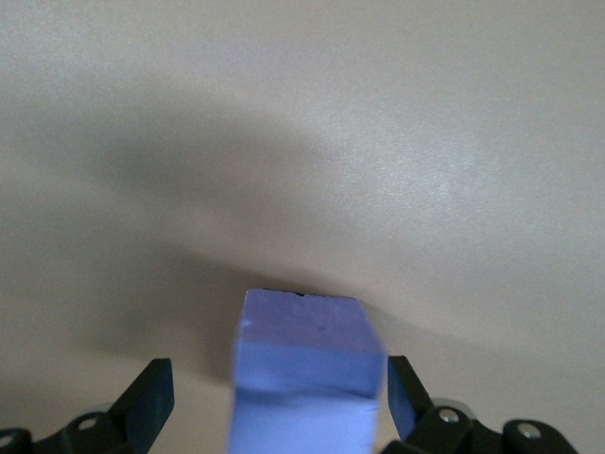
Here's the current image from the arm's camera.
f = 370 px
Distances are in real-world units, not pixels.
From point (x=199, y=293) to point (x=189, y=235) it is 31 mm.
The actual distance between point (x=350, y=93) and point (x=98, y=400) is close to 211 mm.
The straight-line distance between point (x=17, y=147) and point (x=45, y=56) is 45 mm.
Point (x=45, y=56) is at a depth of 166 mm.
